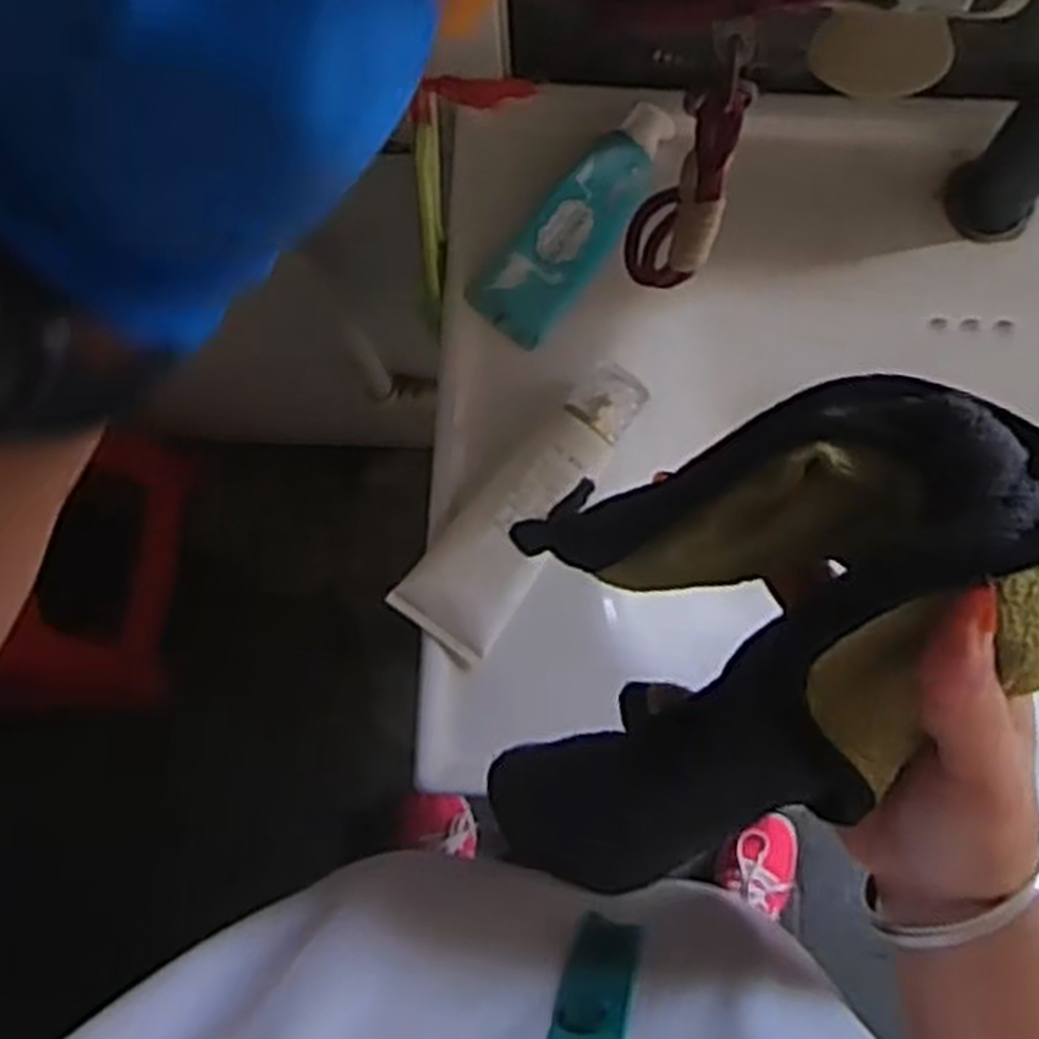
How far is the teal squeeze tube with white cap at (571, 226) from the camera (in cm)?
60.8
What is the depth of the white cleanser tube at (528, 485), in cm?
57.9
